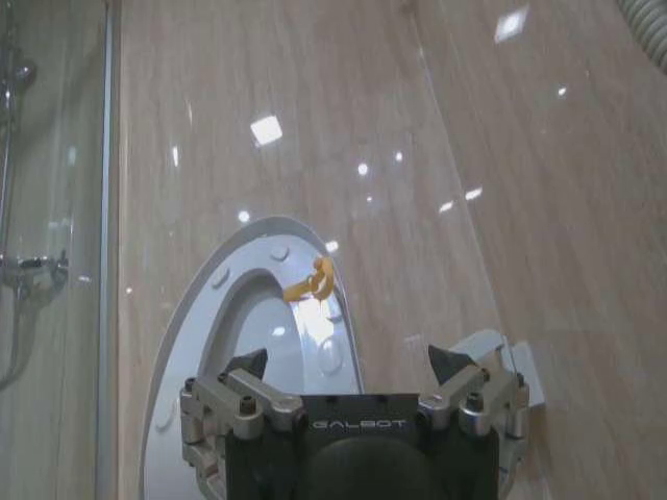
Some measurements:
depth of the surface at <464, 42>

Estimated at 601 millimetres.

distance from camera to the surface at <611, 268>?

The surface at <611, 268> sits about 315 millimetres away.

camera to the surface at <381, 385> distance pls

Roughly 769 millimetres from the viewpoint.

Determine whether the surface at <467, 235> is located at a distance greater than 300 millimetres from the camera. (Y/N)

Y

What distance separates the surface at <562, 331> from the camera?

The depth is 443 millimetres.

What is the true 3D distance from the surface at <80, 254> to the surface at <467, 235>?

Roughly 1150 millimetres in a straight line.

